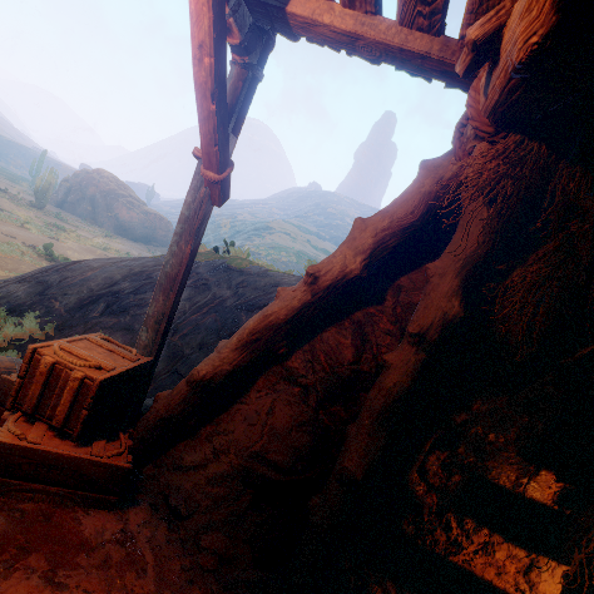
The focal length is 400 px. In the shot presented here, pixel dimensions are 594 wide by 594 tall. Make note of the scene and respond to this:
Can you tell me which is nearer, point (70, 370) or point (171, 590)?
point (171, 590)

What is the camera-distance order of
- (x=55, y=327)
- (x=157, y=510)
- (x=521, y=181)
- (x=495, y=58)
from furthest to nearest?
1. (x=55, y=327)
2. (x=157, y=510)
3. (x=521, y=181)
4. (x=495, y=58)

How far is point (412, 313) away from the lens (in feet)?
12.2

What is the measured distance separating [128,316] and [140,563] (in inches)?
160

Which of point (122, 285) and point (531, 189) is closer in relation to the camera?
point (531, 189)

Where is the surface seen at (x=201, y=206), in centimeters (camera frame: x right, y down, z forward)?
(-96, -88, 406)

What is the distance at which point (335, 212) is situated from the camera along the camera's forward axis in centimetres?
7866

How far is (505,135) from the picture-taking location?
2.74m

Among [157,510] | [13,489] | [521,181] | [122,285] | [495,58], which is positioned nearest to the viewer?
[495,58]

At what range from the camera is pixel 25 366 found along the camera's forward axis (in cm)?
319

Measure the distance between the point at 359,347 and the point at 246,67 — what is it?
9.18 ft

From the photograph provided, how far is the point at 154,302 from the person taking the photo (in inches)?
167

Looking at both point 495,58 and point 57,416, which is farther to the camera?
point 57,416

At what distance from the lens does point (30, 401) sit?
3.18 metres

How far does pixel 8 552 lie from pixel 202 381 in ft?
5.99

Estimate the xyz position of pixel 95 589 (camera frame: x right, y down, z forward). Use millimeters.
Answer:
(-1389, 2029, 2581)

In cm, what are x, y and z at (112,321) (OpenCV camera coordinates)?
(-290, 41, 621)

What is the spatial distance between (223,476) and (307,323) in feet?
5.47

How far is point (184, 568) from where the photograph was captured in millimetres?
3060

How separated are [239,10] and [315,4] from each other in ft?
2.09

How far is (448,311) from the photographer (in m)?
3.23

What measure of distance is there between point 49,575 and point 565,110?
4519 mm

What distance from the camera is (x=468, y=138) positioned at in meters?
3.14
